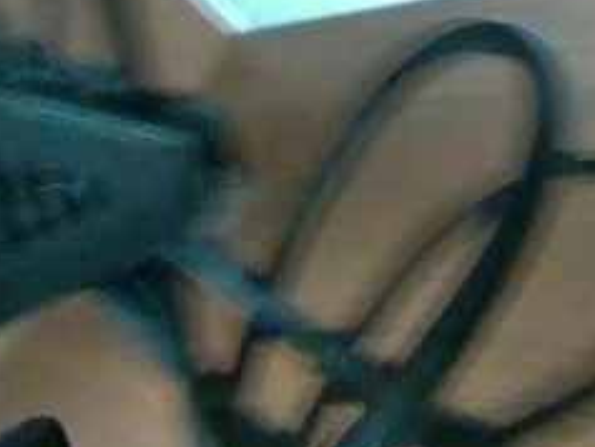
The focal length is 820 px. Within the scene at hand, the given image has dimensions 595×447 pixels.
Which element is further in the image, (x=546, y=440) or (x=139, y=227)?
(x=546, y=440)

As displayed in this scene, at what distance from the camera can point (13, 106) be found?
13.0 centimetres

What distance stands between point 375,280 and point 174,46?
59.2cm

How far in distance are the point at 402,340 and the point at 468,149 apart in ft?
0.590

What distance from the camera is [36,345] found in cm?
99.6

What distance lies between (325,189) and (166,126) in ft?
2.172

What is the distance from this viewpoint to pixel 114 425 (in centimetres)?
79.1

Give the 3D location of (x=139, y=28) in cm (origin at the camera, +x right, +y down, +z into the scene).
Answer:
(-19.8, -25.3, 110.7)

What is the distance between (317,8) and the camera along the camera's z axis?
102.5cm

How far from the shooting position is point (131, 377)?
81.8 centimetres

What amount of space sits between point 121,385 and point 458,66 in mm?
435

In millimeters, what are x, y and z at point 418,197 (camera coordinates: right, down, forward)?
(103, -22, 687)

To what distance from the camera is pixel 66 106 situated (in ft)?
0.429

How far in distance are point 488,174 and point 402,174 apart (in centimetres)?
9.8

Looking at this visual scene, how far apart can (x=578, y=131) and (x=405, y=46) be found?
0.980ft

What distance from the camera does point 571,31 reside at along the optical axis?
67.9 centimetres

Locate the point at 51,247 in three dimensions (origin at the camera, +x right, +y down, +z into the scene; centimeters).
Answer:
(-3.6, 0.3, 13.6)

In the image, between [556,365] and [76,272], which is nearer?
[76,272]

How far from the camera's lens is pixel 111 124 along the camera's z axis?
0.129 metres

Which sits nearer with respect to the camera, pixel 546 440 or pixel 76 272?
pixel 76 272

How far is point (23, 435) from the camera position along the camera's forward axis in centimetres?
9.6
